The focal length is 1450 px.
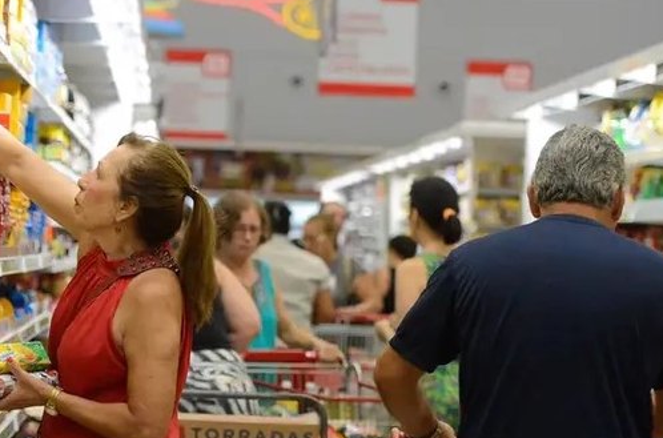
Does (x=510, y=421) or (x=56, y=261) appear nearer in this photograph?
(x=510, y=421)

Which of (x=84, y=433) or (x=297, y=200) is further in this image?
(x=297, y=200)

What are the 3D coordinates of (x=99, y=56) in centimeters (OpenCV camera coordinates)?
(-107, -75, 669)

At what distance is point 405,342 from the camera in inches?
110

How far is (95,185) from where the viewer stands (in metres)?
3.12

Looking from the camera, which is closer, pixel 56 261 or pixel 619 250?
pixel 619 250

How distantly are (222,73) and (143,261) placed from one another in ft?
42.8

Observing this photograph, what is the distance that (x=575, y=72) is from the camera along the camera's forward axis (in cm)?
1855

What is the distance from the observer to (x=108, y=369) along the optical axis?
9.89 ft

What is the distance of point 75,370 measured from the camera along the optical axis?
3.04 metres

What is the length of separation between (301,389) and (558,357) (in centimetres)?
333

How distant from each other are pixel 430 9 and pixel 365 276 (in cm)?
728

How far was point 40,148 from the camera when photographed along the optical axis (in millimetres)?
5393

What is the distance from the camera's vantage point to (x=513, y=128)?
11.2m

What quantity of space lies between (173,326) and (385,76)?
34.3ft

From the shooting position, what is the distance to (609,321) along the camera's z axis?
267 cm

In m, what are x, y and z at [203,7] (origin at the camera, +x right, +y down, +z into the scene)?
(-1.61, -2.65, 18.18)

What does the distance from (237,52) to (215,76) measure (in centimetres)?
238

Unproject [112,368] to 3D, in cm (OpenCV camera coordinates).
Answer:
(-46, 31, 301)

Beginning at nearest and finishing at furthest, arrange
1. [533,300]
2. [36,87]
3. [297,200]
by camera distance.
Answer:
[533,300] → [36,87] → [297,200]

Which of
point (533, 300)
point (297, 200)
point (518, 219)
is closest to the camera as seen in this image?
point (533, 300)

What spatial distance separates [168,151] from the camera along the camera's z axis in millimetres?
3162

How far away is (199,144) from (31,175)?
1375 centimetres
